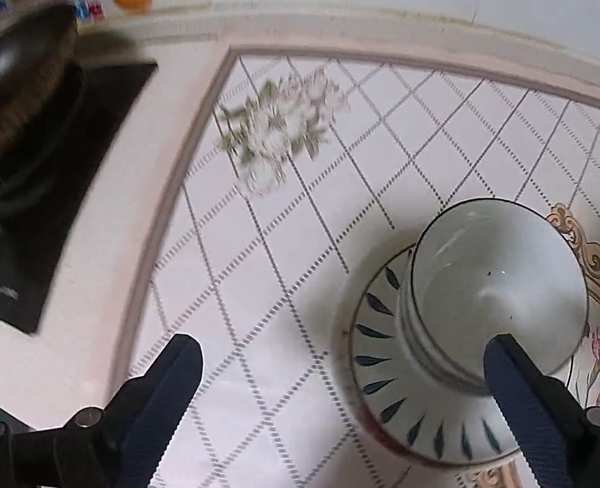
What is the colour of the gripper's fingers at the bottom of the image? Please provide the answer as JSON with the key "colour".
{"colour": "black"}

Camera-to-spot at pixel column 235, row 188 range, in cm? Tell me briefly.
About 38.3 centimeters.

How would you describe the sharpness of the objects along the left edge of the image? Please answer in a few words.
Somewhat blurry

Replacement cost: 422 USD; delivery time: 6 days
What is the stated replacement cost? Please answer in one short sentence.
The replacement cost is 422 USD.

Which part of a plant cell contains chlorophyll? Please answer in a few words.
The chloroplasts

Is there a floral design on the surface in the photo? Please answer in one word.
Yes

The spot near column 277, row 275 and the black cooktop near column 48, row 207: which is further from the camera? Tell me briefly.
the black cooktop

